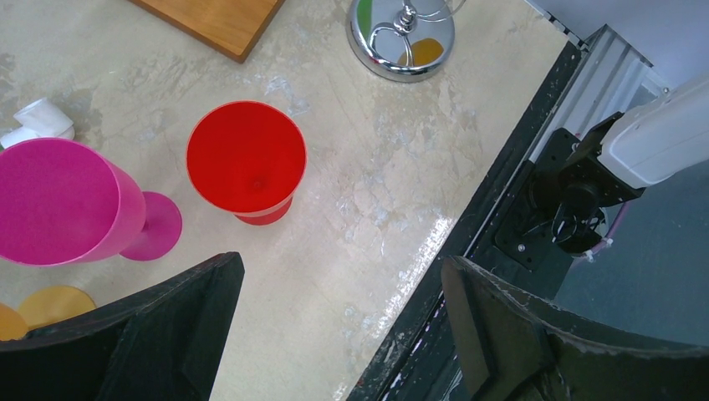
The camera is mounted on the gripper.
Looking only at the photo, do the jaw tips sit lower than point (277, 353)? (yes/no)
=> No
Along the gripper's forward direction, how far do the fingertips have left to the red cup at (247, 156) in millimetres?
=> 170
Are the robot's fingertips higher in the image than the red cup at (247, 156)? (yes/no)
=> No
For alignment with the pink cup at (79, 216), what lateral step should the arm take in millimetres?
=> left 228
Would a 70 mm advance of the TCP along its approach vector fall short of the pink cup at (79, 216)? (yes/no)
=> Yes
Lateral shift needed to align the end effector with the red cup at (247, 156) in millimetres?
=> left 95
